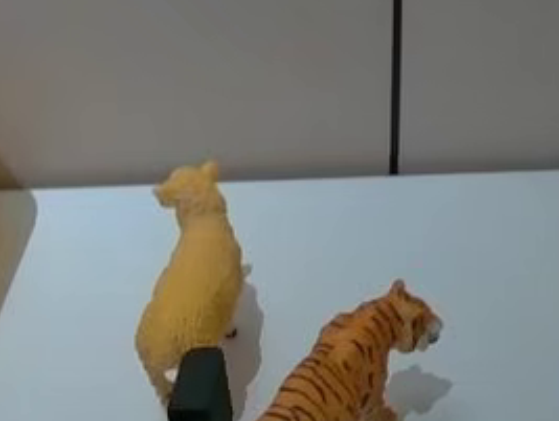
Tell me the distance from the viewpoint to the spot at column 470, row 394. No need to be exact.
30 cm

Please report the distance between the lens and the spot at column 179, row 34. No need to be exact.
38 cm

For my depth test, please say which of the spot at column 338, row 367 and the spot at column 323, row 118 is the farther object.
the spot at column 323, row 118

